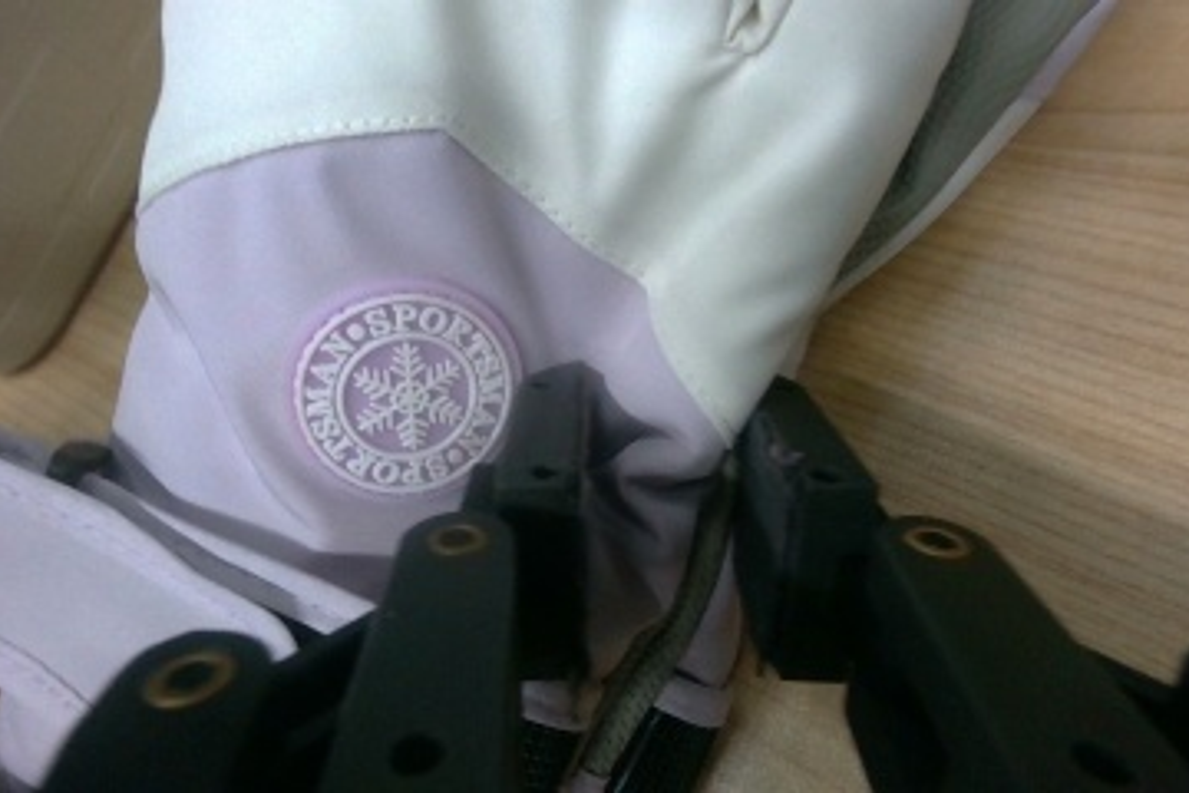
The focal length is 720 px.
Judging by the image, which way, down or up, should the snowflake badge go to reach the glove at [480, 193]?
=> up
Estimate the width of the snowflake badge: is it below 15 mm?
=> nope
